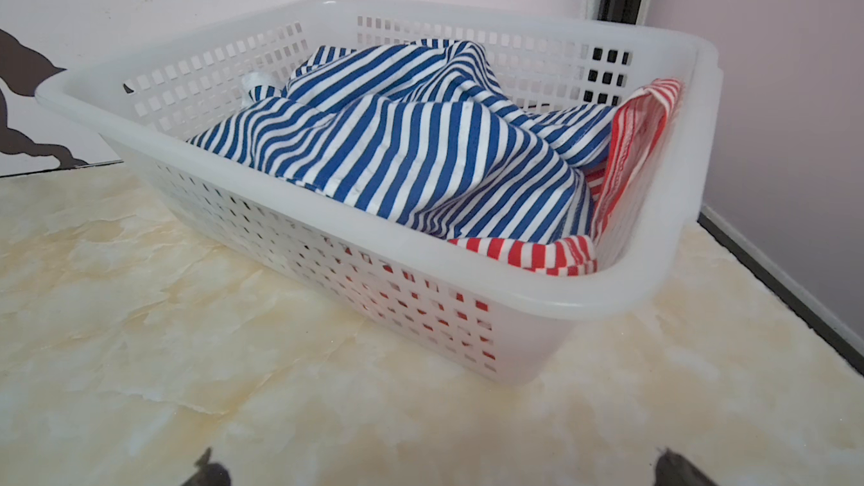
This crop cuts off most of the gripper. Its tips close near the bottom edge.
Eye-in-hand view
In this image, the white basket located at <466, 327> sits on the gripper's right.
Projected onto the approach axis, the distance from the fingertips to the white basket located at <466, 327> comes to 84 mm.
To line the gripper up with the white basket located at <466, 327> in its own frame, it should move 11 mm right and 26 mm down.
